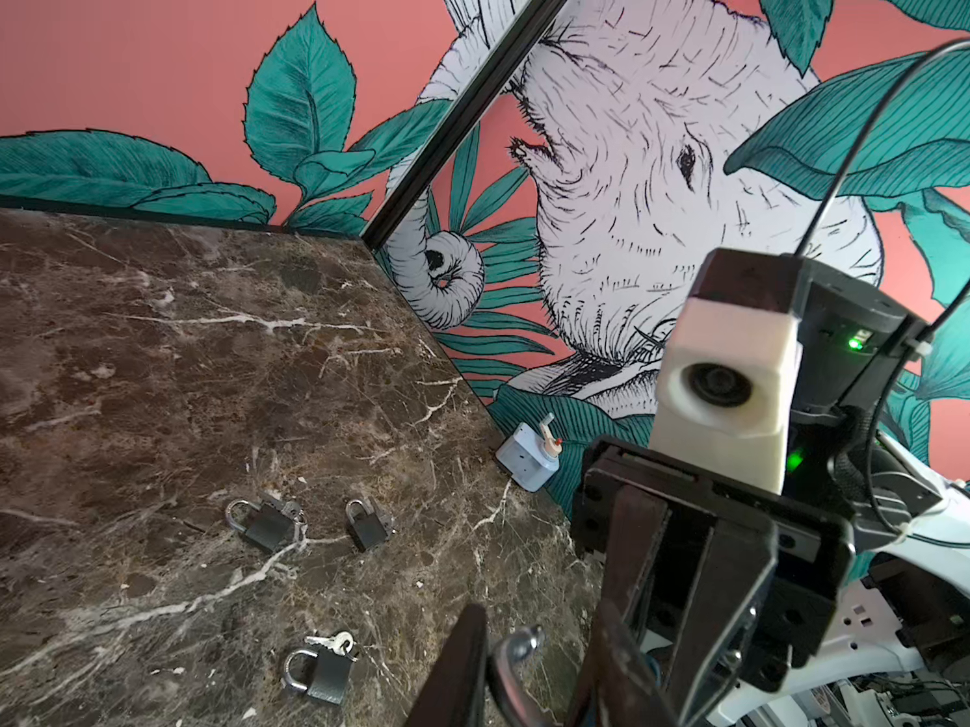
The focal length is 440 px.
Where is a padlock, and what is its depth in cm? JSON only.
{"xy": [270, 523], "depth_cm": 38.0}
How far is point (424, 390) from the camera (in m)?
0.665
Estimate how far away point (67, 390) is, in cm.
33.6
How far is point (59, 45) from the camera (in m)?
0.361
